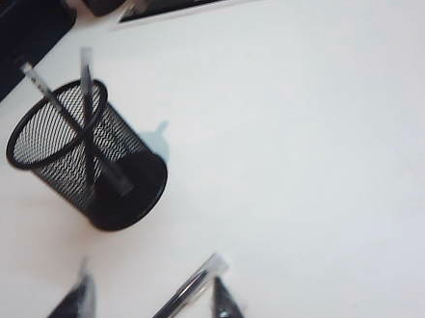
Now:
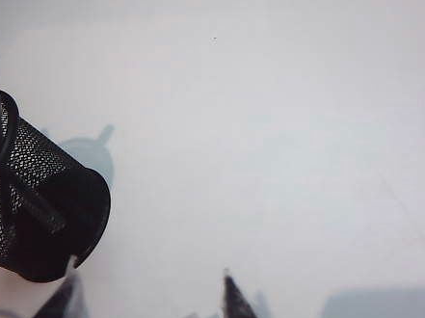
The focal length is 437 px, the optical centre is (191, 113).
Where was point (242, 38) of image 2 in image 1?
[269, 53]
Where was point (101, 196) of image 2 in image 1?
[160, 170]
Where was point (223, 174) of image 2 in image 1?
[256, 146]
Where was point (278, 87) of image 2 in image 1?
[298, 83]
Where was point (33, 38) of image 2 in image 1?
[98, 69]
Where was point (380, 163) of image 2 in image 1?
[377, 125]
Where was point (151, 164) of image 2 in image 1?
[199, 145]
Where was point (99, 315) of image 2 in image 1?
[161, 249]
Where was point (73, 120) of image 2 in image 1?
[134, 123]
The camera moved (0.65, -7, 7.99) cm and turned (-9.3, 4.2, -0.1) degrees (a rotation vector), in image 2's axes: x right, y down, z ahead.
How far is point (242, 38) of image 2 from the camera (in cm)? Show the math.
Match in image 1: (269, 53)
Lens distortion: small
With the camera's turn undone = (269, 53) rotated by (9.3, -4.2, 0.1) degrees = (239, -20)
Parallax in y = -20 − 38 = -58 px
Pixels from centre = -20 − 113 = -133 px
Depth = (focal length × move down − pixels from centre × move ahead) / parallax = (437 × (-7) − (-133) × 7.99) / (-58) = (-3059 − (-1062.67)) / (-58) = -1996.33 / (-58) = 34.4 cm
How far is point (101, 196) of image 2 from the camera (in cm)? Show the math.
Match in image 1: (160, 170)
Lens distortion: small
With the camera's turn undone = (160, 170) rotated by (9.3, -4.2, 0.1) degrees = (128, 99)
Parallax in y = 99 − 196 = -97 px
Pixels from centre = 99 − 113 = -14 px
Depth = (focal length × move down − pixels from centre × move ahead) / parallax = (437 × (-7) − (-14) × 7.99) / (-97) = (-3059 − (-111.86)) / (-97) = -2947.14 / (-97) = 30.4 cm
